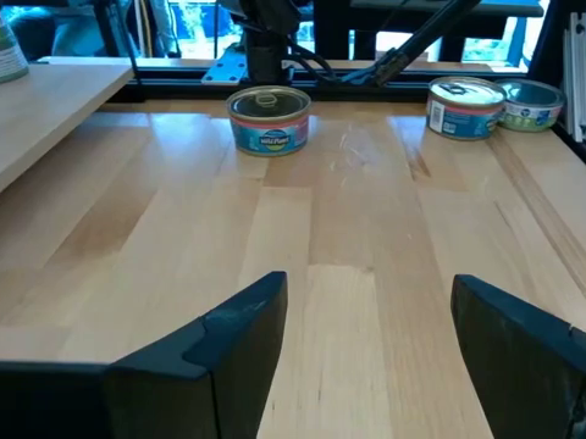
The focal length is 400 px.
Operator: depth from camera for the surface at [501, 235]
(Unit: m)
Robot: 0.295 m.
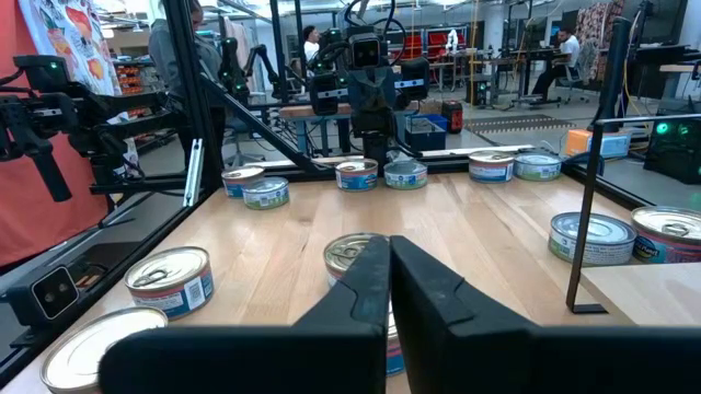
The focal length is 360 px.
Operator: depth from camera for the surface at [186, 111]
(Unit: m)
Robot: 0.735 m.
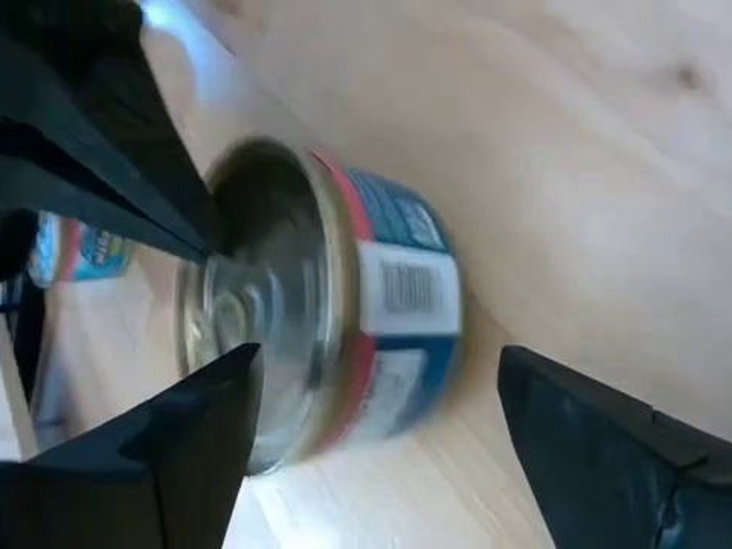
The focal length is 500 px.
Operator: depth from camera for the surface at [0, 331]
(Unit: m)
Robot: 0.405 m.
